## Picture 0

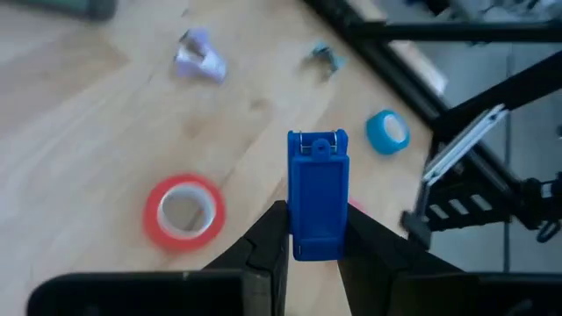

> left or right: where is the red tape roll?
left
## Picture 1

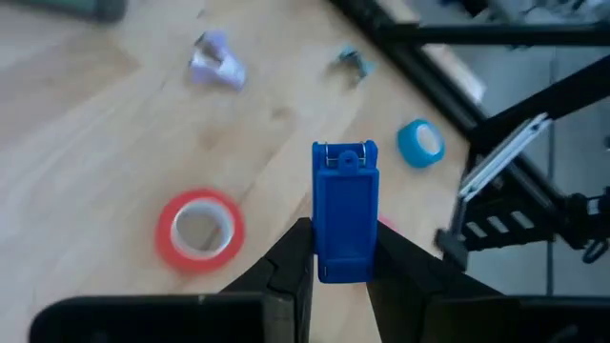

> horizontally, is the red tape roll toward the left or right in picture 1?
left
